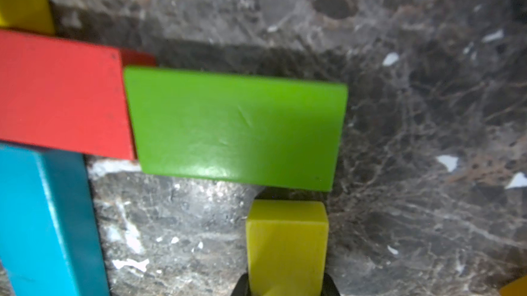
Input: How much must you move, and which ways, to put your fingers on the lime-yellow block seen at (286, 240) (metres)? Round it. Answer in JSON. Positive means right and down and forward.
Output: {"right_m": 0.00, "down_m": -0.03, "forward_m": -0.01}
